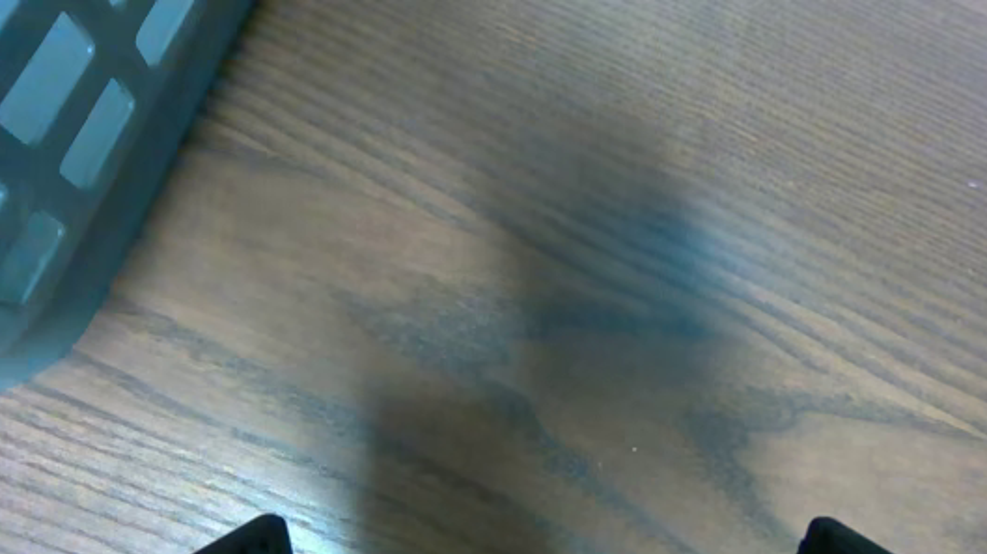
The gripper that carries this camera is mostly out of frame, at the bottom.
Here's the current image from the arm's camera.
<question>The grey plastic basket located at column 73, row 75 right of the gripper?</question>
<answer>No.</answer>
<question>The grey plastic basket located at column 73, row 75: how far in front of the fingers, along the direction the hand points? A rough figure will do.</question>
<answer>Approx. 7 centimetres.</answer>
